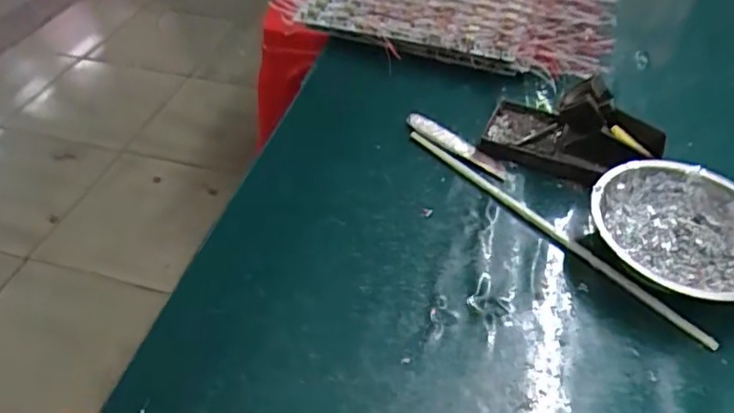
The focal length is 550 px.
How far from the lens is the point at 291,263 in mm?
394

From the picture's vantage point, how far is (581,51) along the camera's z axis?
0.530 meters

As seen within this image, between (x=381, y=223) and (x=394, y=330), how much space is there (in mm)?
94

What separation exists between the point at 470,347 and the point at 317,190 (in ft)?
0.596

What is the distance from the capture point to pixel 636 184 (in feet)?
1.368

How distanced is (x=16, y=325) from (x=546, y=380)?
4.452 ft

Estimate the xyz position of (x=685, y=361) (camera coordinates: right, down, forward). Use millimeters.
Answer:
(202, 98, 350)

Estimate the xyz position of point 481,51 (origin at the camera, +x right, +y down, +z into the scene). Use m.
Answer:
(0.109, -0.148, 0.526)

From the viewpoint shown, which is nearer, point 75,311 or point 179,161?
point 75,311

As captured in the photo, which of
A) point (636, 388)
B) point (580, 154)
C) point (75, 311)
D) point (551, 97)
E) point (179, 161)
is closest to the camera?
point (636, 388)

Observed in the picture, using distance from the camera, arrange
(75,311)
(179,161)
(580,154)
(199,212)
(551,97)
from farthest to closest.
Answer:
(179,161), (199,212), (75,311), (551,97), (580,154)

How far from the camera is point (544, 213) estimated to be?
1.433 ft

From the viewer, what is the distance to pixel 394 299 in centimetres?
37.5

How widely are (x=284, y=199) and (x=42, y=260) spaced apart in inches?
45.10

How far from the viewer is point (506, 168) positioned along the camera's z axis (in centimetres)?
46.0

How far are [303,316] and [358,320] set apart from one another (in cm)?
3.7

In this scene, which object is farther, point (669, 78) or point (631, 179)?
point (669, 78)

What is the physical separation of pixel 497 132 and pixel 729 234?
18.8cm

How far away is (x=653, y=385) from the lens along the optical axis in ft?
1.110

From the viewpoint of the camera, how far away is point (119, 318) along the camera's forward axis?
1.268m

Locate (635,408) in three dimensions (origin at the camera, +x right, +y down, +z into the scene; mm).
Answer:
(160, 121, 329)

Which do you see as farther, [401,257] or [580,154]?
[580,154]

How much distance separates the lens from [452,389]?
0.334 metres
